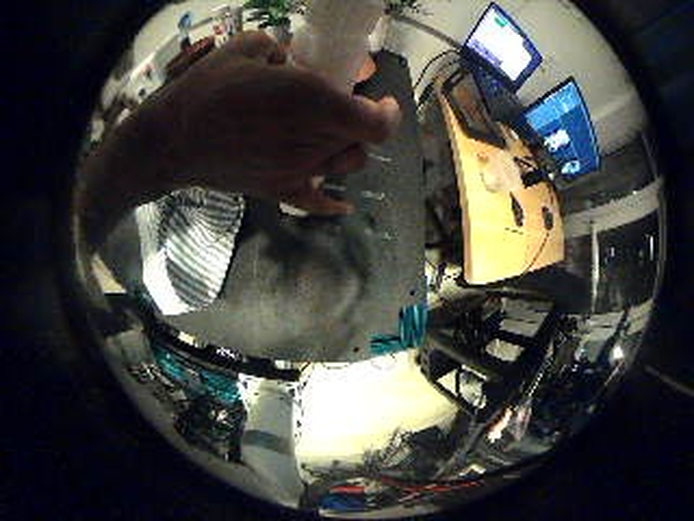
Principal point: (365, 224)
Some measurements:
Input: From this vantage point, how far off is pixel 324,246? Use cm. Just the number.
Output: 23.6
Input: How far away does pixel 508,137 sit from the point where this was shot? Use cm. Just the number.
Output: 59.0
Input: Looking at this photo, is pixel 280,239 farther from the camera than pixel 430,153? Reply YES or NO.
Output: NO
